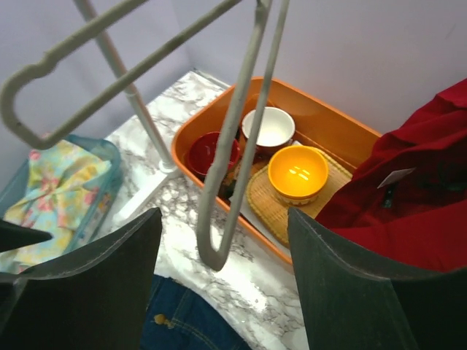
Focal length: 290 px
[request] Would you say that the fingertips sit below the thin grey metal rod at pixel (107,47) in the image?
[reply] yes
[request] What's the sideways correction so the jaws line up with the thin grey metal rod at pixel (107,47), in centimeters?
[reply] left by 18.1 centimeters
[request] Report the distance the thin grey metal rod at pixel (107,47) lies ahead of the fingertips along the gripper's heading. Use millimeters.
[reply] about 338 millimeters
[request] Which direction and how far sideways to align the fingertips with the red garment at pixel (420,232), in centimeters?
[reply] right by 12.8 centimeters
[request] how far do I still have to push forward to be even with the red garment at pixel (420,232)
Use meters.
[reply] about 0.010 meters
